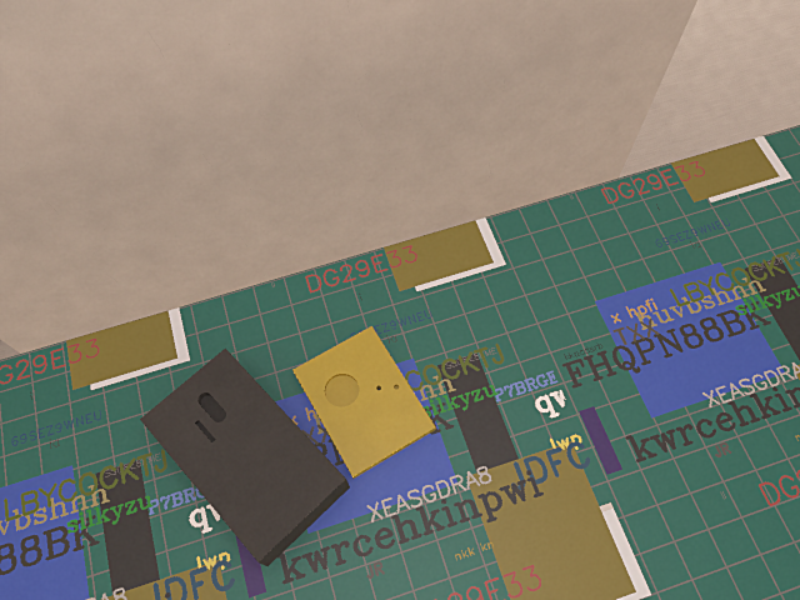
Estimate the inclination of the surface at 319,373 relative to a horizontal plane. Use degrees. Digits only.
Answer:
0
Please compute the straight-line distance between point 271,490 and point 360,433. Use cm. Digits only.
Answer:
10
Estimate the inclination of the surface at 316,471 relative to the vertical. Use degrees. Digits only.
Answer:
90
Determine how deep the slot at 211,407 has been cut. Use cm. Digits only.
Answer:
1
